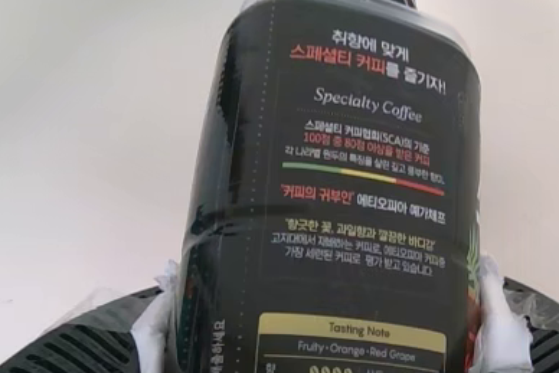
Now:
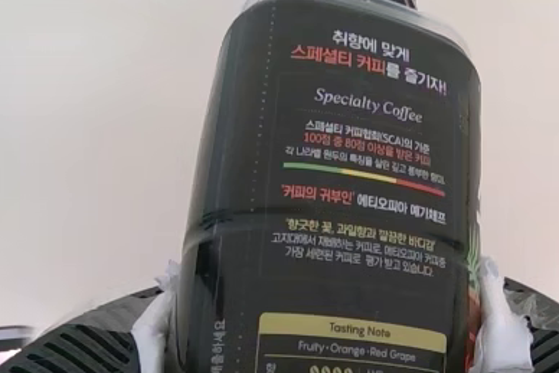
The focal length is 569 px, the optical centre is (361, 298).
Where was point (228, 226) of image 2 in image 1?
moved
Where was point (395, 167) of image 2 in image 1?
moved
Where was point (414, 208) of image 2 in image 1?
moved
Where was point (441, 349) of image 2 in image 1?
moved
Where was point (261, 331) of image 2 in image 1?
moved
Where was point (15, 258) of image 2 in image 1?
hidden
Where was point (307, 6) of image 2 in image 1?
moved
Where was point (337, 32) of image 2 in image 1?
moved
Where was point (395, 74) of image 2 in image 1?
moved
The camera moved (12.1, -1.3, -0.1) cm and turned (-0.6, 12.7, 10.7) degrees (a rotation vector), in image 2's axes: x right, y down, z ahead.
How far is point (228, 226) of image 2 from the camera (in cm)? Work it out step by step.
Match in image 1: it moved, so can't triangulate
Depth ≈ 9.3 cm
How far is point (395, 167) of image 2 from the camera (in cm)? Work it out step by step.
Match in image 1: it moved, so can't triangulate
Depth ≈ 9.7 cm
